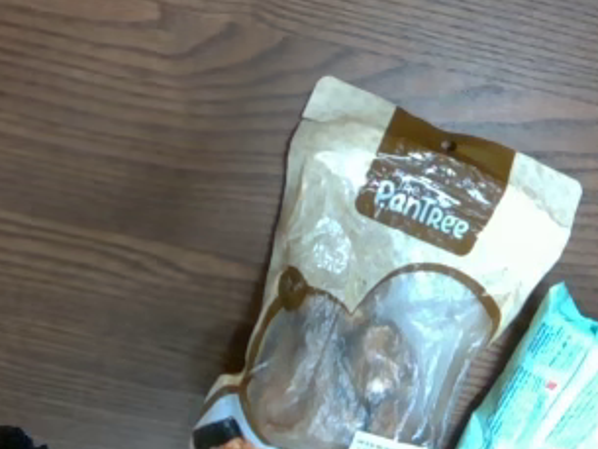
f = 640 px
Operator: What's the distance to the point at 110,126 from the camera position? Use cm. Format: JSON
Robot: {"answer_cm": 34.7}
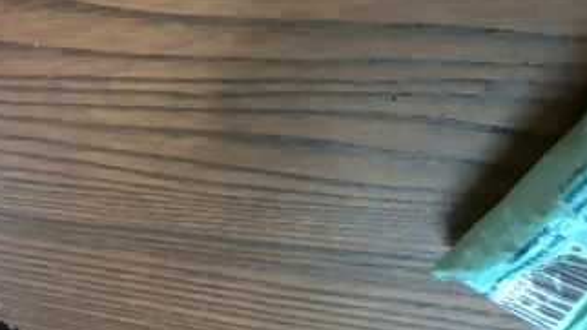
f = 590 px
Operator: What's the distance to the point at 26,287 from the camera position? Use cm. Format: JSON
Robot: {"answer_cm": 22.0}
